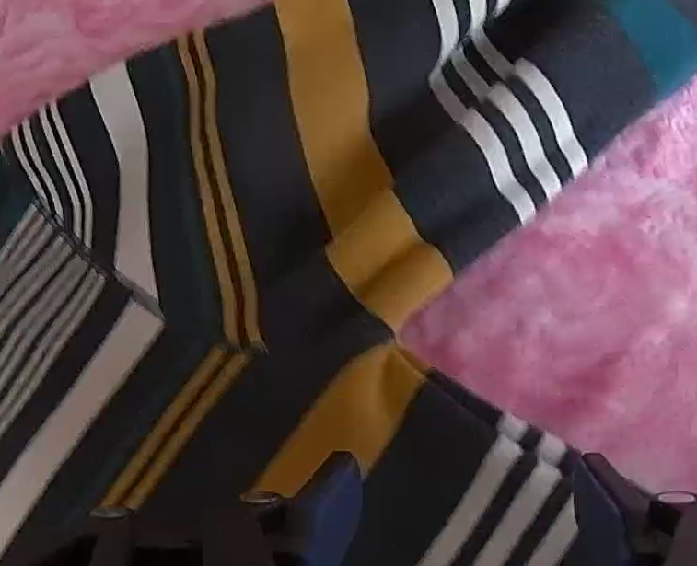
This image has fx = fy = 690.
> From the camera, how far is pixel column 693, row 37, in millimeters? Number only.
241
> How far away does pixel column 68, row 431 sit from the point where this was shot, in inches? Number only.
9.2
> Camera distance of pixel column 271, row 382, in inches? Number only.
9.0
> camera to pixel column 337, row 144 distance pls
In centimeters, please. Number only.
25.9
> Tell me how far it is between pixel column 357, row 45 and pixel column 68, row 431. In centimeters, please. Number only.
18.4
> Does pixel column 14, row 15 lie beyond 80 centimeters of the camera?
no
